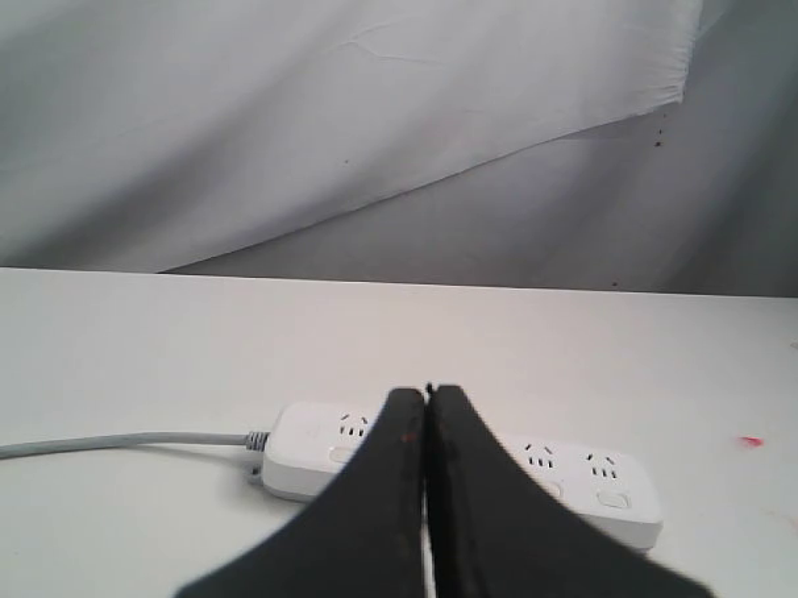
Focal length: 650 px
| required lateral move for the power strip at (603, 486) | right |
| tool-frame up/down offset to the power strip at (603, 486) (millimetres; count down as positive) | +188 |
| the power strip at (603, 486) offset from fingertips along pointing direction (millimetres) | 236 |
